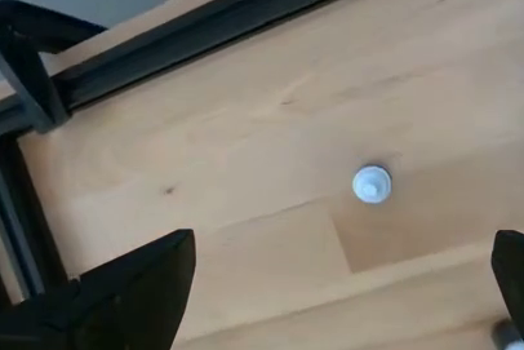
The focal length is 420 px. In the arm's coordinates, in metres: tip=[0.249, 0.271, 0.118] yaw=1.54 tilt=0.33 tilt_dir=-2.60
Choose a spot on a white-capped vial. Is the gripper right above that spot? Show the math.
White-capped vial: at (371, 184)
Spot straight below the gripper: (353, 194)
Offset right in the image ≈ 0.011 m
Offset up in the image ≈ 0.009 m
Image right, in the arm's axes = (cos(yaw), sin(yaw)) = (cos(1.54), sin(1.54)) = (0.031, 1.000)
Image up, in the arm's axes = (-sin(yaw), cos(yaw)) = (-1.000, 0.031)
Move = offset right * image right + offset up * image up = 0.011 * (0.031, 1.000) + 0.009 * (-1.000, 0.031) = (-0.009, 0.011) m
New position = tip + move = (0.249, 0.271) + (-0.009, 0.011) = (0.240, 0.282) m
Distance to move = sqrt((-0.009)^2 + 0.011^2) = 0.014 m
Lined up (within 0.02 m)? 0.014 < 0.02, so yes
